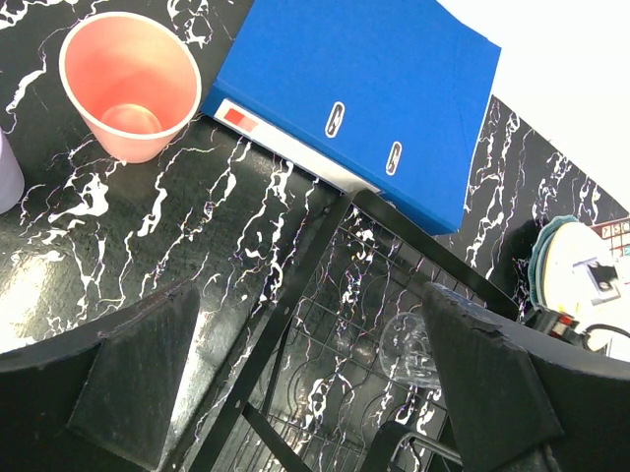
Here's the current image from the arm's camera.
Hauling the salmon-pink cup near column 130, row 76 over to the lilac cup near column 12, row 179, which side of the salmon-pink cup near column 130, row 76 is the leading side, left or right? -> Left.
Nudge the salmon-pink cup near column 130, row 76 a little leftward in the picture: are the blue binder and the salmon-pink cup near column 130, row 76 then further apart or closer together? -> Further apart.
When the blue binder is pulled away from the lilac cup near column 12, row 179, which side of the blue binder goes last, right or left? -> Left.
Dragging both straight at the camera, does the blue binder reach it before the lilac cup near column 12, row 179? -> No.
